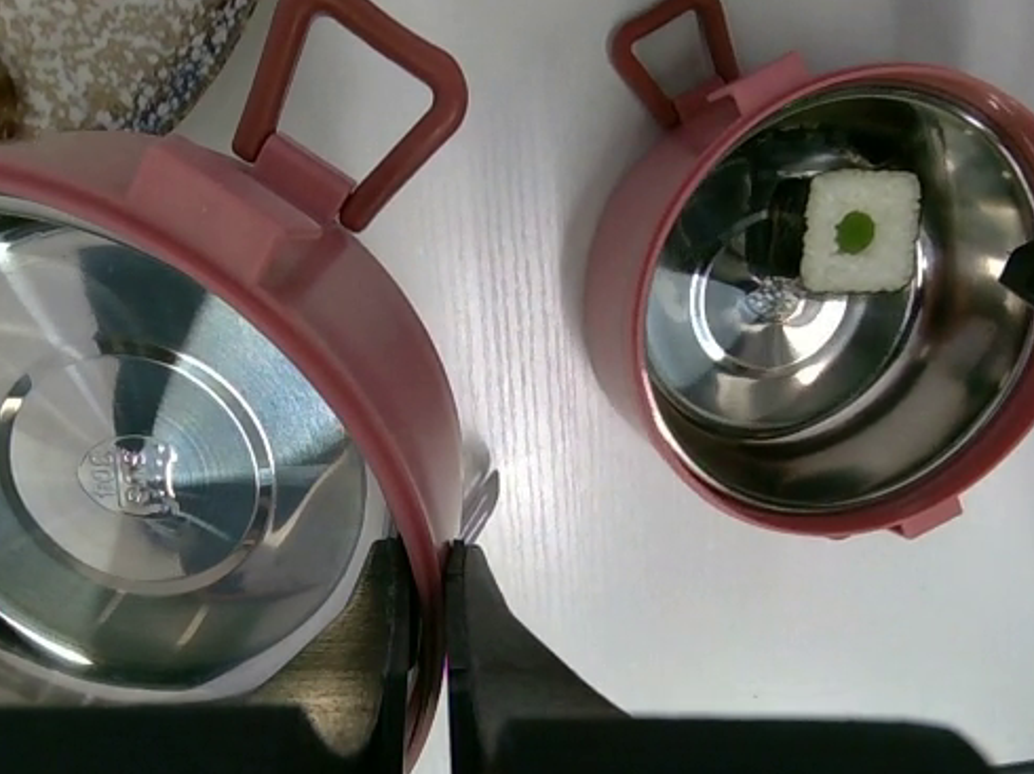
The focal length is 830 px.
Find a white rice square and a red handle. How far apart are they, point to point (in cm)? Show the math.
White rice square: pixel (878, 195), depth ~ 28.2 cm
Red handle: pixel (695, 1), depth ~ 27.4 cm
Gap in the image plane ~ 9.1 cm
Depth gap = 28.2 - 27.4 = 0.8 cm
Total distance = sqrt(gap in the image plane**2 + depth gap**2) = sqrt(9.1**2 + 0.8**2) = 9.1 cm
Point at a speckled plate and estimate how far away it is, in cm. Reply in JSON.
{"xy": [115, 36], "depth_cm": 26.2}
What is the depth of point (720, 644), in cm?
35.7
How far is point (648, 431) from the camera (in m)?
0.261
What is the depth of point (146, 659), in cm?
16.8
